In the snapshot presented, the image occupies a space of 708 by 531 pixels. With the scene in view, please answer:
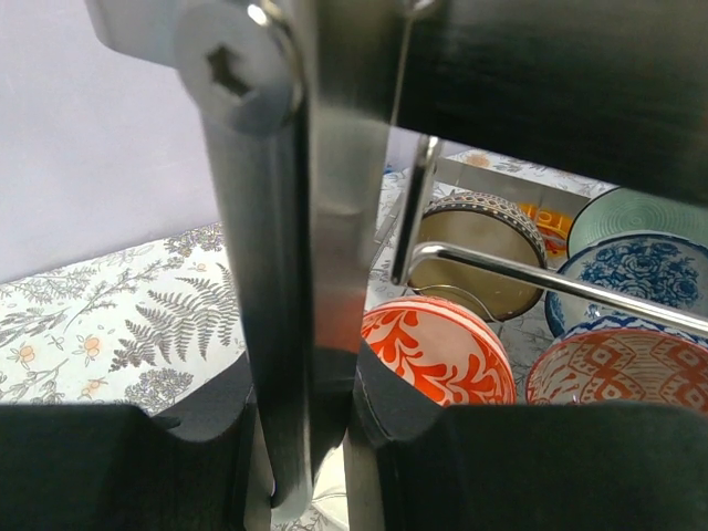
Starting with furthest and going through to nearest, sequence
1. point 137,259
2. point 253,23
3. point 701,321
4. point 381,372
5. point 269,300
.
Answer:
point 137,259 > point 701,321 > point 381,372 > point 269,300 > point 253,23

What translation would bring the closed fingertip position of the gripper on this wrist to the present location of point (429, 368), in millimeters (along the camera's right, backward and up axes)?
(58, -141, -42)

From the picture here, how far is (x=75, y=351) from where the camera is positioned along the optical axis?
0.406m

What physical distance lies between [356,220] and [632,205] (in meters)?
0.373

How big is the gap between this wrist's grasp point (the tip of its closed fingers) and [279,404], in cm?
7.3

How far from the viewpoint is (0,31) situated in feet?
1.016

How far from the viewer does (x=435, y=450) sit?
42 mm

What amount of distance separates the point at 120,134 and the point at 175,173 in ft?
0.219

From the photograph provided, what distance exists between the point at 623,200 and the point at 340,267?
0.374 metres

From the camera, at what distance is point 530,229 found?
1.102 ft

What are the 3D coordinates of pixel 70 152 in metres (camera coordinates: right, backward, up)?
(-0.245, -0.392, 0.098)

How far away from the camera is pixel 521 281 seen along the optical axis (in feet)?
1.128

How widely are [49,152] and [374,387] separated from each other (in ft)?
1.342

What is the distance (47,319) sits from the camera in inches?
16.77

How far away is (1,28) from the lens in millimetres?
309

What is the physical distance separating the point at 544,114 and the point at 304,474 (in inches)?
3.09

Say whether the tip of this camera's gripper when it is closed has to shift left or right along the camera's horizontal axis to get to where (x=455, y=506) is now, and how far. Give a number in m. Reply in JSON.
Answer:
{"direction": "right", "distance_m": 0.021}

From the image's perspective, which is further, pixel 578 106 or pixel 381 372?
pixel 381 372

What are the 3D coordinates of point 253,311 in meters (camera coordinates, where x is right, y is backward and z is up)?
(-0.013, -0.062, -0.006)

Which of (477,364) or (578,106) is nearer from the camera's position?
(578,106)

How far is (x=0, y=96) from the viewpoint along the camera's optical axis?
337mm

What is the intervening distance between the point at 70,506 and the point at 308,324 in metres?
0.037

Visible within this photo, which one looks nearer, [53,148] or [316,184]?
[316,184]

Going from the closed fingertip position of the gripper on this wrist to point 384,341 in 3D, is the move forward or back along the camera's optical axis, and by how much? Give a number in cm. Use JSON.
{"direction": "forward", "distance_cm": 14.3}

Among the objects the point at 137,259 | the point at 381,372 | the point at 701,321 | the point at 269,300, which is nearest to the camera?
the point at 269,300

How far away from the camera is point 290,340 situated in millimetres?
65

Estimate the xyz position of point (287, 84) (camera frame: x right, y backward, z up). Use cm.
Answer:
(-0.6, -4.2, 1.6)
